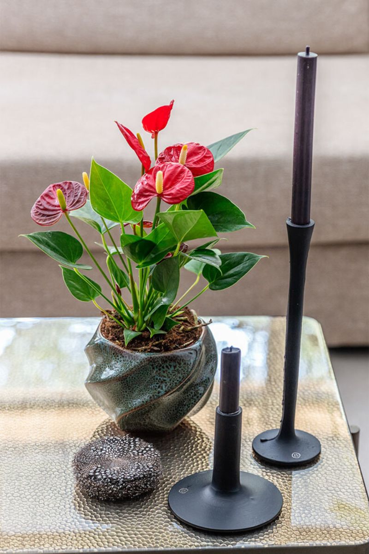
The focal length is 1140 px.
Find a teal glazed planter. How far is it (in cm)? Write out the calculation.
Pixel: (151, 382)
Edges: (86, 384), (213, 380)
Span in pixels = sqrt((213 - 86)^2 + (384 - 380)^2) = 127 px
Actual span ≈ 14.7 cm
Depth = focal length * actual span / span in pixels = 1140 * 14.7 / 127 = 132.0 cm
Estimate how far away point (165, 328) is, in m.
1.32
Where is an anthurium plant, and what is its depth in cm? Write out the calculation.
Pixel: (146, 238)
Edges: (67, 285), (249, 129)
Span in pixels = sqrt((249 - 67)^2 + (285 - 129)^2) = 240 px
Actual span ≈ 26.5 cm
Depth = focal length * actual span / span in pixels = 1140 * 26.5 / 240 = 125.9 cm
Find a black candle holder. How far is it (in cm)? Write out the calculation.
Pixel: (290, 437)
Edges: (285, 466), (301, 226)
Span in pixels = sqrt((301 - 285)^2 + (466 - 226)^2) = 241 px
Actual span ≈ 27.6 cm
Depth = focal length * actual span / span in pixels = 1140 * 27.6 / 241 = 130.6 cm
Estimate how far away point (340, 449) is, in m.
1.35
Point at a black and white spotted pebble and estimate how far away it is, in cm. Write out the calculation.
Pixel: (117, 467)
Edges: (74, 470), (160, 465)
Span in pixels = sqrt((160 - 74)^2 + (470 - 465)^2) = 86 px
Actual span ≈ 9.5 cm
Depth = focal length * actual span / span in pixels = 1140 * 9.5 / 86 = 125.9 cm
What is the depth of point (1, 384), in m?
1.49
